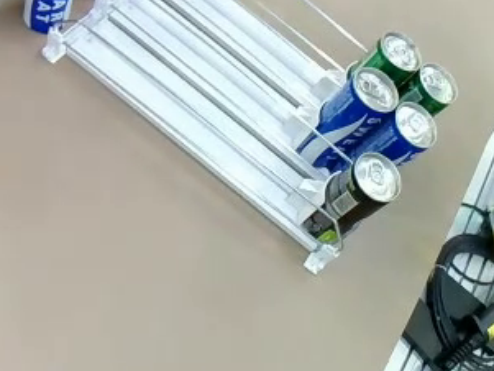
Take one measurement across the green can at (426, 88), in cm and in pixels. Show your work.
Physical size: about 4.9 cm
Endpoints: (413, 75), (446, 108)
Size in pixels = sqrt((446 - 413)^2 + (108 - 75)^2) = 47 px
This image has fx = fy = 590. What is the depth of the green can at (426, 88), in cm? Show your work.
Depth = focal length * physical size / size in pixels = 590 * 4.9 / 47 = 61.5 cm
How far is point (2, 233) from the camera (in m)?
0.505
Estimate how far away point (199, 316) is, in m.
0.563
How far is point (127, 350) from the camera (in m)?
0.522
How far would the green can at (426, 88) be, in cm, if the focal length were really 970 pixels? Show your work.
Depth = focal length * physical size / size in pixels = 970 * 4.9 / 47 = 101.1 cm
